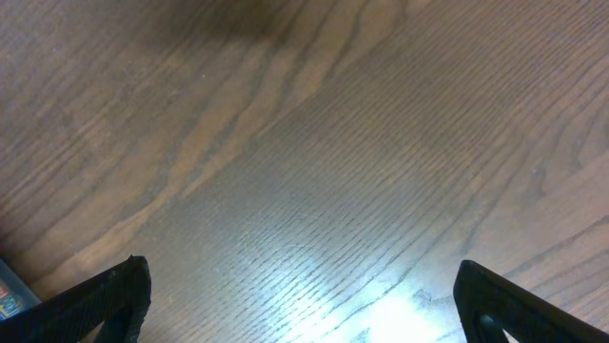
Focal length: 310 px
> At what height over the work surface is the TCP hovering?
15.0cm
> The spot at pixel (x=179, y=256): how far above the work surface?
0.0cm
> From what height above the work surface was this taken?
24.0cm
